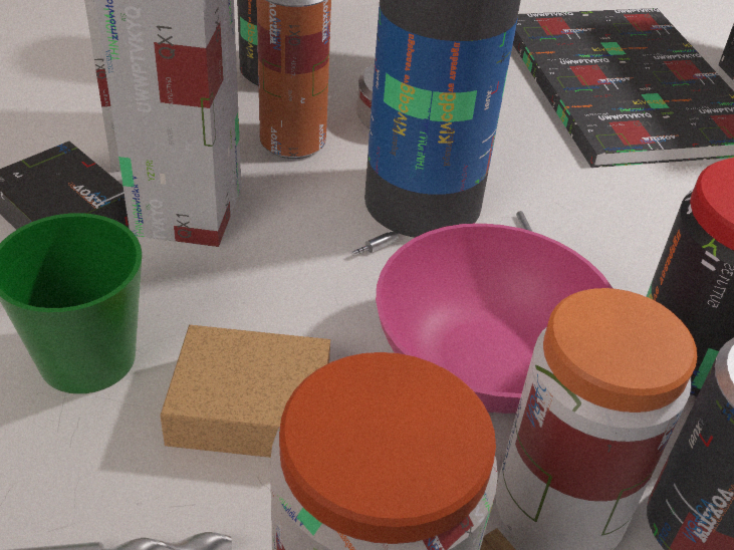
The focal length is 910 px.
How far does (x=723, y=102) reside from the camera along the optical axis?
0.788m

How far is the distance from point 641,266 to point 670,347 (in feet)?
0.849

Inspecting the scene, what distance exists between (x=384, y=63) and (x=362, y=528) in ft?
1.147

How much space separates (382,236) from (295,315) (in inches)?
3.64

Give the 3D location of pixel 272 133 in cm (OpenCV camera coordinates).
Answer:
(-7.3, -10.8, 69.7)

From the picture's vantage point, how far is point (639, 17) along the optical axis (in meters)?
0.899

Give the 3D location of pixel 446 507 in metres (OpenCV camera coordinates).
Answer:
(0.028, 0.081, 0.315)

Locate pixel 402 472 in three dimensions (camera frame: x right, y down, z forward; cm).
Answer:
(1.3, 7.1, 32.4)

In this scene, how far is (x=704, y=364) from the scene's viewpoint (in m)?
0.530

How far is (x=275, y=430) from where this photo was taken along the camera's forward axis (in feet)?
1.588

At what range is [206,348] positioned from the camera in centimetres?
52.0

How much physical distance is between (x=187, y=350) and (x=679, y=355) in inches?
10.60

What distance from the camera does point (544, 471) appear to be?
16.67 inches

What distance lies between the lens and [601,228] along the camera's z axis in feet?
2.203

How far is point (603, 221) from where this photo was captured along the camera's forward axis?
0.678 m

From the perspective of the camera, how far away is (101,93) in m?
0.639

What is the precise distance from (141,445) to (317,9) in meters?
0.320
